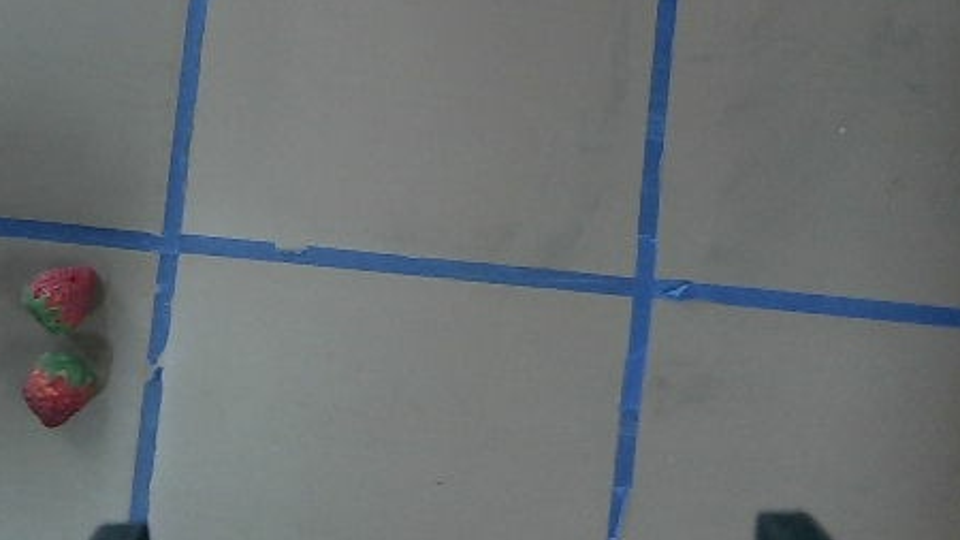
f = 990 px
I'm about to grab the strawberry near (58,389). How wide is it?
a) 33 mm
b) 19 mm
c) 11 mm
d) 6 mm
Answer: a
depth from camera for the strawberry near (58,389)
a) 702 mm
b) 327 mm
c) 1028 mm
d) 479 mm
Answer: d
